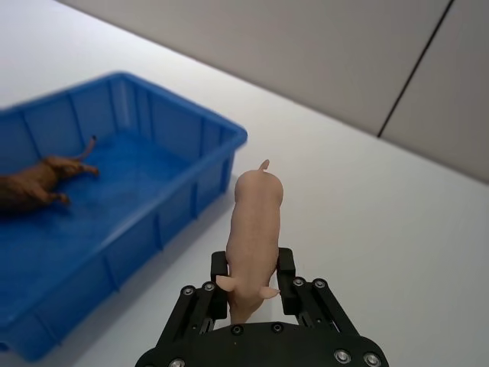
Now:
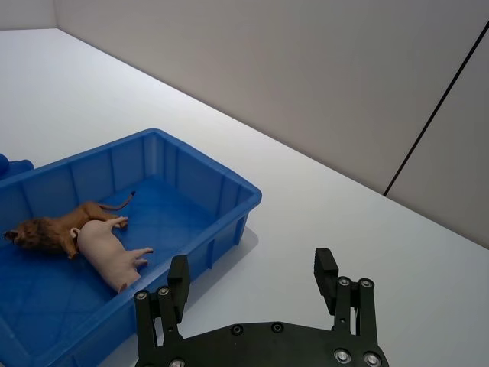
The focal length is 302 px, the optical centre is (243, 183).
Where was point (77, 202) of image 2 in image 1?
[38, 154]
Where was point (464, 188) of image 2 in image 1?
[461, 122]
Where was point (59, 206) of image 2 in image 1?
[17, 162]
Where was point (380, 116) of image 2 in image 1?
[371, 49]
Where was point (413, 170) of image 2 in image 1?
[408, 108]
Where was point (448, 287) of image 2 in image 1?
[447, 223]
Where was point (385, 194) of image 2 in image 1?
[379, 135]
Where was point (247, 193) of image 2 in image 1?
[230, 132]
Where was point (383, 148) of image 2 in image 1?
[375, 86]
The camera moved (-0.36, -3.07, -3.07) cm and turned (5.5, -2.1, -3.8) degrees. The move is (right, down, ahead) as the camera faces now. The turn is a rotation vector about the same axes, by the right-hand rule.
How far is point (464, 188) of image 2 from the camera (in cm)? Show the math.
In image 1: (461, 122)
Lens distortion: small
With the camera's turn undone = (461, 122) rotated by (-5.5, 2.1, 3.8) degrees = (478, 165)
Disparity in y = 165 - 188 = -23 px
Pixels from centre = 165 - 183 = -18 px
Depth = (focal length · move down - pixels from centre · move ahead) / disparity = (302 · (-3.07) - (-18) · (-3.07)) / (-23) = (-927.14 - 55.26) / (-23) = -982.4 / (-23) = 42.7 cm
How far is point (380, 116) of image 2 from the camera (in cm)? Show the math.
In image 1: (371, 49)
Lens distortion: small
With the camera's turn undone = (371, 49) rotated by (-5.5, 2.1, 3.8) degrees = (387, 89)
Disparity in y = 89 - 116 = -27 px
Pixels from centre = 89 - 183 = -94 px
Depth = (focal length · move down - pixels from centre · move ahead) / disparity = (302 · (-3.07) - (-94) · (-3.07)) / (-27) = (-927.14 - 288.58) / (-27) = -1215.72 / (-27) = 45.0 cm
